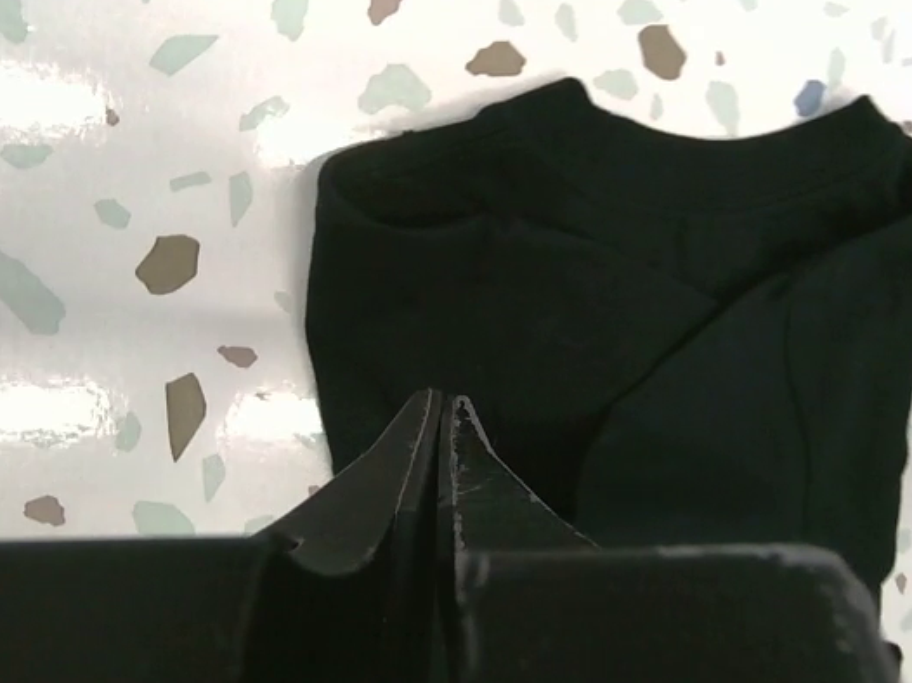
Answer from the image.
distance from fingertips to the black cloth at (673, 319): 0.130 metres
